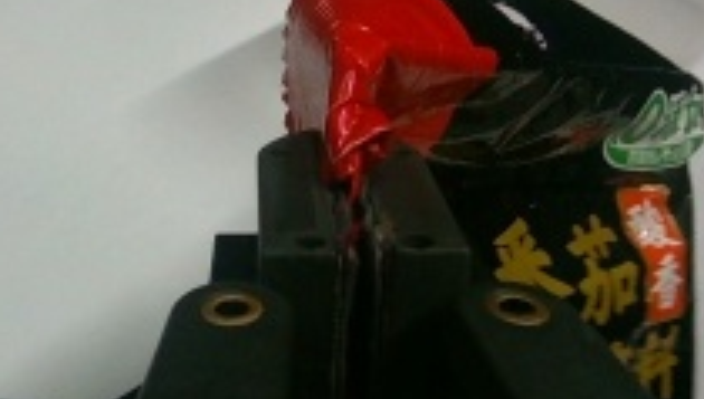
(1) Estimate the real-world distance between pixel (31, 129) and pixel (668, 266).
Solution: Close to 27.7 centimeters.
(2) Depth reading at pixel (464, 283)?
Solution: Roughly 7.8 centimeters from the viewpoint.
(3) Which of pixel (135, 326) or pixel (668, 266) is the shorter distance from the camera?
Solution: Looks like pixel (668, 266).
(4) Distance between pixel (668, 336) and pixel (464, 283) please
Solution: Around 6.7 centimeters.
